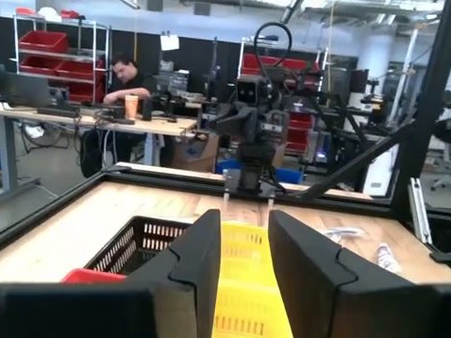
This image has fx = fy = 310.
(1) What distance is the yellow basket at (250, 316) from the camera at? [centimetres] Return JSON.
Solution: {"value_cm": 33.2}
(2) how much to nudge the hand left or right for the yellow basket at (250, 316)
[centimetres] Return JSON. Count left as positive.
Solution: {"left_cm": -2.4}
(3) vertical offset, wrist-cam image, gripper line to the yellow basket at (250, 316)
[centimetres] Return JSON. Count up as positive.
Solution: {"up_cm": -20.5}
